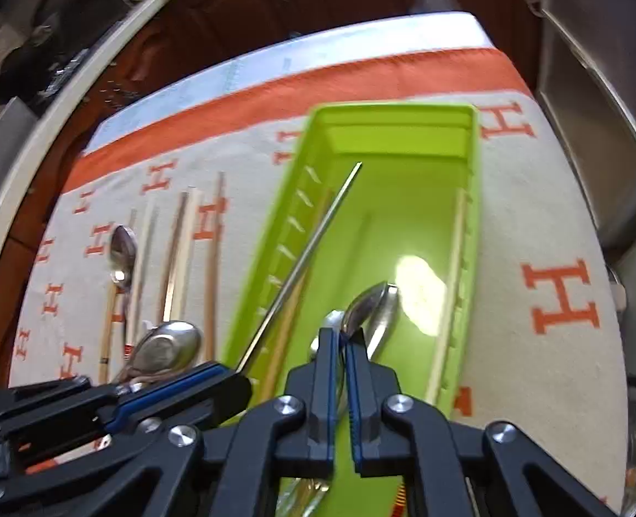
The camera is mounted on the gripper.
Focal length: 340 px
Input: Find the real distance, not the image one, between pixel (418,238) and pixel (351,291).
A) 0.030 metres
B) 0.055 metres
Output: B
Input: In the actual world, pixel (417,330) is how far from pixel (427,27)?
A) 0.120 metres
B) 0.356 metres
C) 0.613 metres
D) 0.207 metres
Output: B
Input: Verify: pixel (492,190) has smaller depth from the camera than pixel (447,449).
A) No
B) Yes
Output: A
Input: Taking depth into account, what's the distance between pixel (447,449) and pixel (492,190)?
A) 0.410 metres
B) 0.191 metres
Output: B
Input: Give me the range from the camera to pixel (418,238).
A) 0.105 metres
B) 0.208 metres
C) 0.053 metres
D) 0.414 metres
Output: B
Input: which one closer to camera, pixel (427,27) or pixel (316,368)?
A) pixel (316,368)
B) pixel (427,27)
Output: A
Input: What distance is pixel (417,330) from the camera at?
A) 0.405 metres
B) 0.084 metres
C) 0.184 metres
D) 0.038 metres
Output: C
